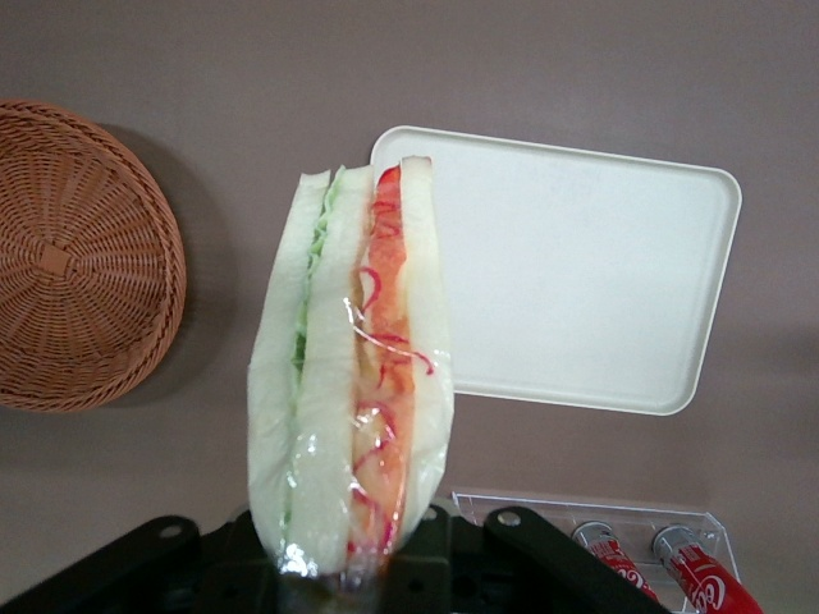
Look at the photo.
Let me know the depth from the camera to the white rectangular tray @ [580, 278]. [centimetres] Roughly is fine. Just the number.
53
